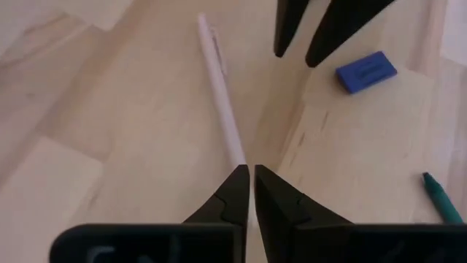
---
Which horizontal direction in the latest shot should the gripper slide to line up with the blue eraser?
right
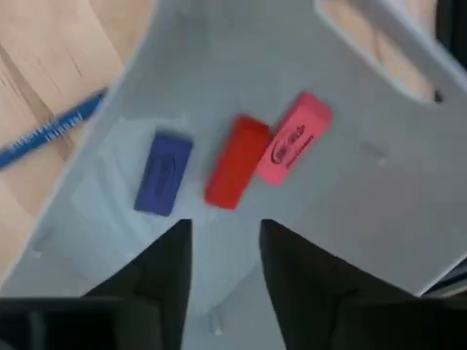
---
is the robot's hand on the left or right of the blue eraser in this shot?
right
